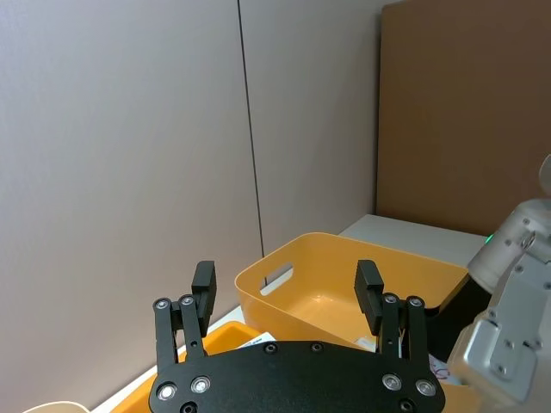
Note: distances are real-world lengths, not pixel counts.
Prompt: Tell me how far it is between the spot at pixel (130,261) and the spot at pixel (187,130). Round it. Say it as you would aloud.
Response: Nineteen centimetres

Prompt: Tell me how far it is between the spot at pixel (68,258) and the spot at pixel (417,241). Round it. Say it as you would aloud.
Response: Sixty-nine centimetres

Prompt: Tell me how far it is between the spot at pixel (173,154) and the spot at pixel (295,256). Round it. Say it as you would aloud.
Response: Twenty-six centimetres

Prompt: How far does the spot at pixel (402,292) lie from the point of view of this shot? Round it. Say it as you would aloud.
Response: Fifty centimetres

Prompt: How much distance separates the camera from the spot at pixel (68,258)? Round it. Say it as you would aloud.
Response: Thirty-seven centimetres

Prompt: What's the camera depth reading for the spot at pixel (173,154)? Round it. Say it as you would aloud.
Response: Forty-four centimetres

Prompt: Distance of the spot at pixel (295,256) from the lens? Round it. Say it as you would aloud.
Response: Fifty-eight centimetres

